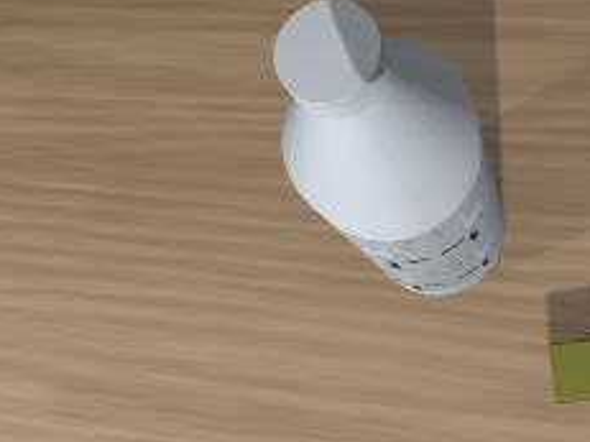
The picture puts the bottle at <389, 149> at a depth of twenty-five centimetres.
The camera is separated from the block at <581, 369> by thirty-six centimetres.
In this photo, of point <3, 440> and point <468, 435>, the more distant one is point <3, 440>.
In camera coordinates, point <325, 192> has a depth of twenty-seven centimetres.
